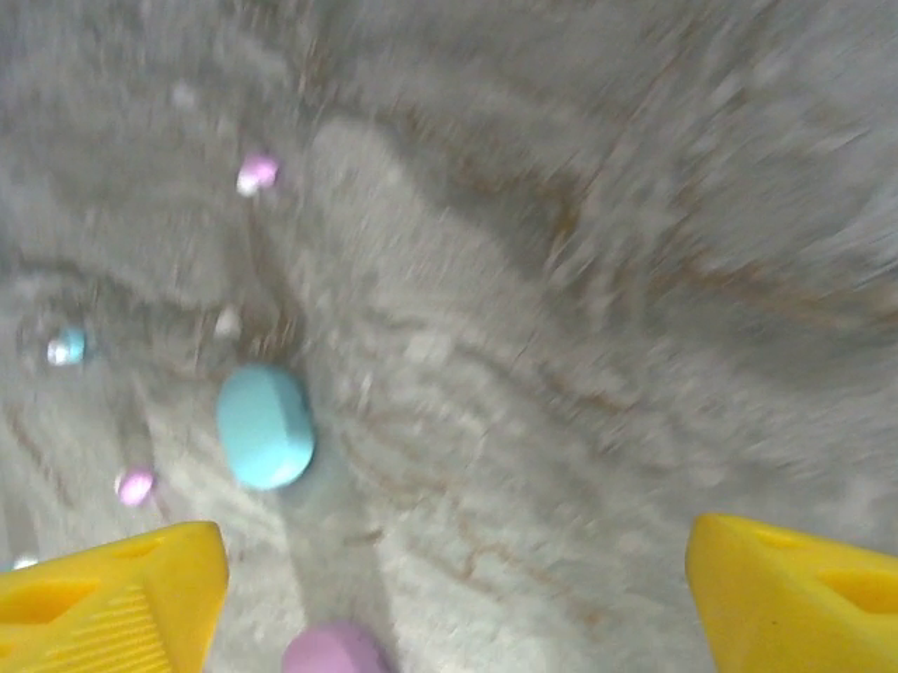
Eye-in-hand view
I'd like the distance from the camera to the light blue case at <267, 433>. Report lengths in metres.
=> roughly 0.255 metres
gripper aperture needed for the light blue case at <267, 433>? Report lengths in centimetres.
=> roughly 4.6 centimetres
